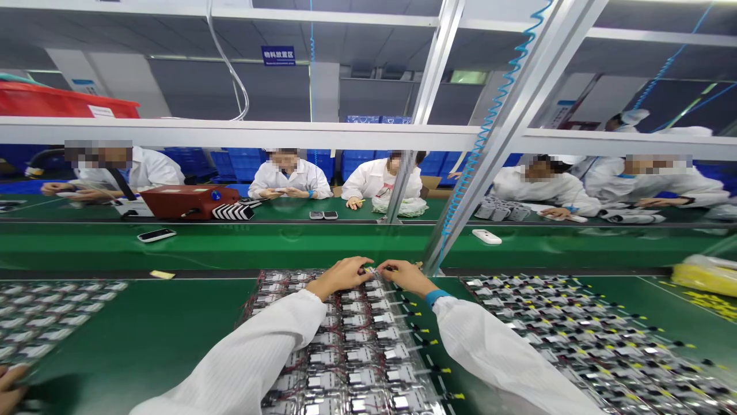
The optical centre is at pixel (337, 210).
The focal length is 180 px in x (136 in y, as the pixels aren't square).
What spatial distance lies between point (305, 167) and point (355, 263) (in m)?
0.874

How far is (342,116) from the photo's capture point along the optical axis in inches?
145.82

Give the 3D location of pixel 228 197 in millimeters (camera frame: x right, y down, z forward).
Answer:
(-571, -90, 947)

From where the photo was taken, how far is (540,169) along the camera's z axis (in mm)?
1094

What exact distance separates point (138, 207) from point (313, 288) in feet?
3.364

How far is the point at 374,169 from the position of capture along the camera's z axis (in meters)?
1.100

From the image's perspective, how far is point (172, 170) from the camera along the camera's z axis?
3.847 ft

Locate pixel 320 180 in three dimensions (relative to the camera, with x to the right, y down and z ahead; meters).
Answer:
(-0.106, -0.249, 1.124)

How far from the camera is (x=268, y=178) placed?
111.7 centimetres

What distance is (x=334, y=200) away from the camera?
1113 mm

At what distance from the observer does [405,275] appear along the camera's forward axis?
0.368 m

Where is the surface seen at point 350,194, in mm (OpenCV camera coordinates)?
(77, -126, 1106)

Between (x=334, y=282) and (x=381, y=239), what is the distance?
96.6cm

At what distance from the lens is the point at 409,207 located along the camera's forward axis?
0.898 metres

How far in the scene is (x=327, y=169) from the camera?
3745 millimetres
